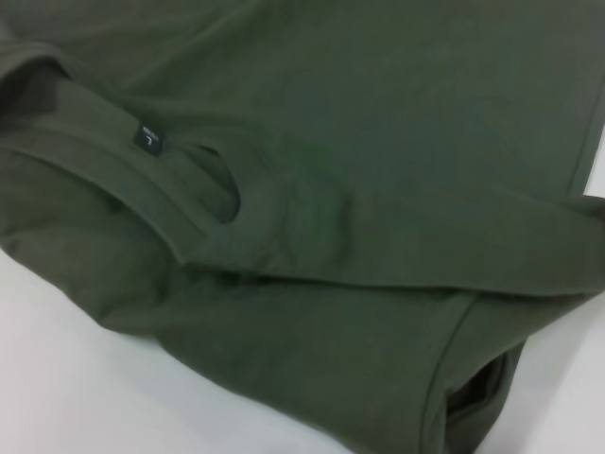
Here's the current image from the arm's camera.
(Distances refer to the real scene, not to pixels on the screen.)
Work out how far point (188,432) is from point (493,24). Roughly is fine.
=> 31 centimeters
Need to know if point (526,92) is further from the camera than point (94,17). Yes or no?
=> No
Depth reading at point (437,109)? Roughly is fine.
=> 34 centimeters.
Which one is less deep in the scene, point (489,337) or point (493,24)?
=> Point (489,337), it seems.
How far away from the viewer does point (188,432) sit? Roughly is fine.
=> Somewhere near 23 centimeters.
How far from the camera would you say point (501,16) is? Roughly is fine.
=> 39 centimeters from the camera.
